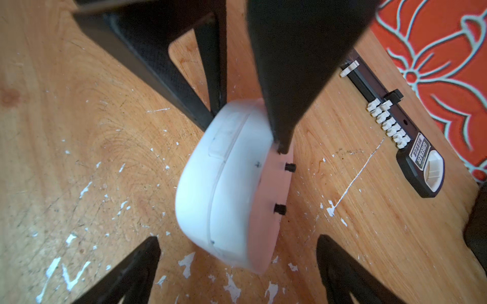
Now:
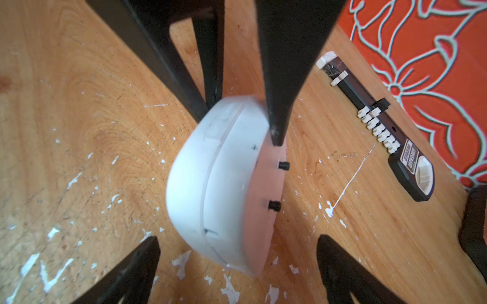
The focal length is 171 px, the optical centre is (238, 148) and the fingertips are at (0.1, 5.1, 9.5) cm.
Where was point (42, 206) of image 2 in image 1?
[59, 215]
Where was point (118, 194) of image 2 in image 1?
[127, 201]
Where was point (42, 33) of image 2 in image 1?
[43, 39]
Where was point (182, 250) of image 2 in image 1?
[187, 251]
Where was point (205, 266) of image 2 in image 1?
[208, 265]
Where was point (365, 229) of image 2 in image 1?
[366, 227]
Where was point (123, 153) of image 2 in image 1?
[129, 160]
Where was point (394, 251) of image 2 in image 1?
[393, 248]
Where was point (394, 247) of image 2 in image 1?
[394, 243]
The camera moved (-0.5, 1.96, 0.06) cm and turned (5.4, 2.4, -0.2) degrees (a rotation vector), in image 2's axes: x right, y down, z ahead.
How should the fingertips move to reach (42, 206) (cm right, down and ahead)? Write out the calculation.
Same point in image 1: (59, 215)
Lens distortion: small
Corrected for the turn = (59, 215) rotated by (-5.4, -2.4, 0.2) degrees = (34, 237)
Shift in y = 237 - 206 = 31 px
Pixels from centre = 237 - 148 = 89 px
Depth = (focal length · move down - pixels from centre · move ahead) / shift = (171 · 1.96 - 89 · 0.06) / 31 = (335.16 - 5.34) / 31 = 329.82 / 31 = 10.6 cm
Right of the camera ≈ -12.2 cm
Down from the camera ≈ 3.4 cm
From the fingertips = (right, down, depth) - fingertips = (-12.2, 3.4, 10.6) - (0.1, 5.1, 9.5) = (-12.3, -1.7, 1.1) cm
Would the fingertips close on that exact spot? no
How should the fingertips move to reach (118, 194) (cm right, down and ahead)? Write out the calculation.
Same point in image 1: (127, 201)
Lens distortion: small
Corrected for the turn = (127, 201) rotated by (-5.4, -2.4, 0.2) degrees = (112, 221)
Shift in y = 221 - 194 = 27 px
Pixels from centre = 221 - 148 = 73 px
Depth = (focal length · move down - pixels from centre · move ahead) / shift = (171 · 1.96 - 73 · 0.06) / 27 = (335.16 - 4.38) / 27 = 330.78 / 27 = 12.3 cm
Right of the camera ≈ -8.6 cm
Down from the camera ≈ 3.1 cm
From the fingertips = (right, down, depth) - fingertips = (-8.6, 3.1, 12.3) - (0.1, 5.1, 9.5) = (-8.7, -2.0, 2.8) cm
Would the fingertips close on that exact spot? no
